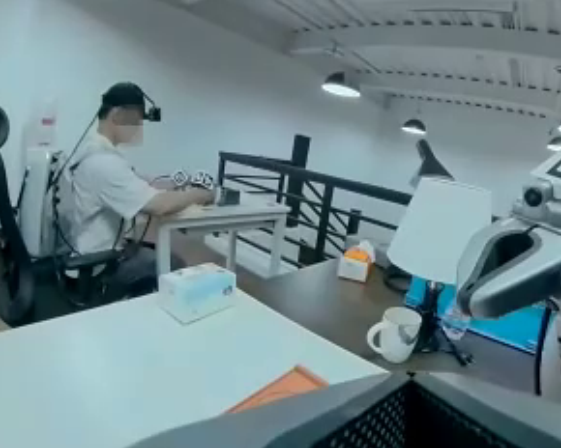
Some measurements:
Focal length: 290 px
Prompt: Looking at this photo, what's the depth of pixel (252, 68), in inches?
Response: 147.7 inches.

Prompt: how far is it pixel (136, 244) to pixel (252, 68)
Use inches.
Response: 122.2 inches.

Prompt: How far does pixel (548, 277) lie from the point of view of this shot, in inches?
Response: 5.6 inches.

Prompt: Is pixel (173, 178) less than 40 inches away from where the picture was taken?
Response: No.

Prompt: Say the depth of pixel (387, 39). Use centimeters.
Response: 293.2 centimeters.

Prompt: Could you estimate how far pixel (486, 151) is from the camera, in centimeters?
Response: 357.1 centimeters.

